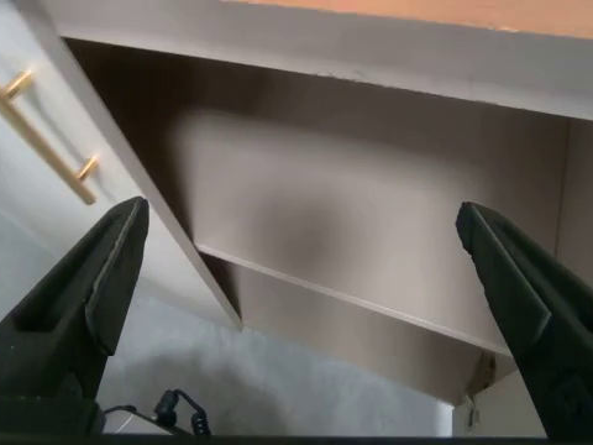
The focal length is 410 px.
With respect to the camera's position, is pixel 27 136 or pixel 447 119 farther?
pixel 447 119

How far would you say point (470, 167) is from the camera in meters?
0.512

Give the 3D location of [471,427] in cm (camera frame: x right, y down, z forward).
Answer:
(21.8, 25.6, 51.6)

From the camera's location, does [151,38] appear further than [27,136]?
No

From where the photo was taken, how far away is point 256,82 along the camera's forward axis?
617mm

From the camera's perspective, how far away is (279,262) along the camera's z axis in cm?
46.7

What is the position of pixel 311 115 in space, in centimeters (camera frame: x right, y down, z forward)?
(2.2, -15.4, 58.4)

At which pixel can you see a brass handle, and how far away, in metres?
[37,136], 0.291 metres

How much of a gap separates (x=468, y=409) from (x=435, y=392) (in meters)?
0.091

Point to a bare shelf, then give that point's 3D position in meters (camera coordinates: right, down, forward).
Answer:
[376,235], at (0.092, 0.015, 0.475)

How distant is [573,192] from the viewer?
0.430m

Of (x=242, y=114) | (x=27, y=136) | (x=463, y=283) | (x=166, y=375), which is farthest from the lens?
(x=166, y=375)

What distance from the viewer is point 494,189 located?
49.0 centimetres

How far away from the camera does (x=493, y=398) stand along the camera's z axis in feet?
1.497

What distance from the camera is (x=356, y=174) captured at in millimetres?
523

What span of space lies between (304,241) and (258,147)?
161 millimetres

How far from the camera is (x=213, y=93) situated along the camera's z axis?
61.5 centimetres

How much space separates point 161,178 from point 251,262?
18.9 cm

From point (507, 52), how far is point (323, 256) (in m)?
0.347
